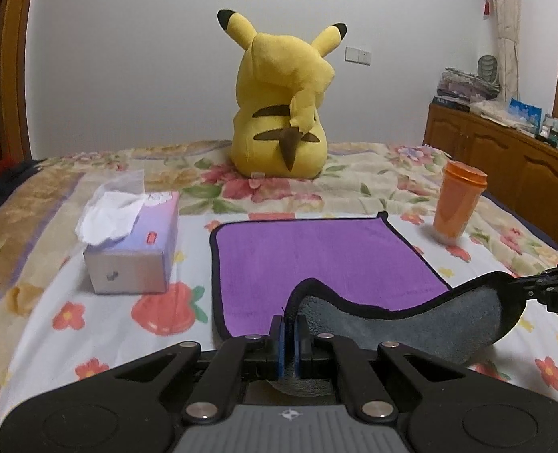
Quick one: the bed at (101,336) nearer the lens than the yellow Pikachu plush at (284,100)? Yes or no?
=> Yes
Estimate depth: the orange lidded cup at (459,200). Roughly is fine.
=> 42 centimeters or so.
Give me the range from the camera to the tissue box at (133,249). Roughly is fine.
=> Roughly 27 centimeters.
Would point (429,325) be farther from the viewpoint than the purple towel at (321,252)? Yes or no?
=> No
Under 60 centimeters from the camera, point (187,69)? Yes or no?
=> No
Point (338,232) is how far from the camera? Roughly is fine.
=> About 45 centimeters.
